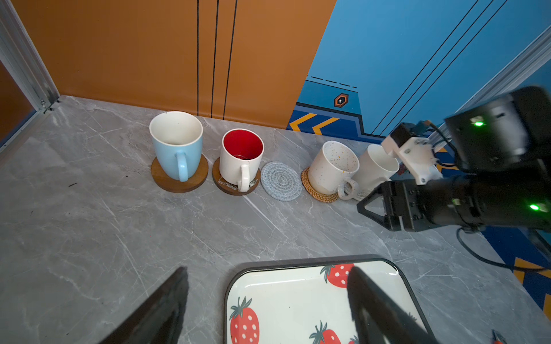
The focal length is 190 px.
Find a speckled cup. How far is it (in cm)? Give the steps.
Position in the image: (333, 170)
Edges: (319, 192), (347, 147)
Apparent span = sqrt((347 - 319)**2 + (192 - 147)**2) = 53 px
Real span ~ 12.1 cm
Distance = focal length * real span / apparent span = 190 * 12.1 / 53 = 43.4 cm
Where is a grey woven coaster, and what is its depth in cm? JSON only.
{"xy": [280, 179], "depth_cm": 46.5}
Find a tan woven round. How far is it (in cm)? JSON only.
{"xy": [328, 198], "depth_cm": 47.2}
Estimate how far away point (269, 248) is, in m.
0.364
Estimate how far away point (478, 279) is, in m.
0.454
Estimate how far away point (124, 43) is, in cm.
41.6
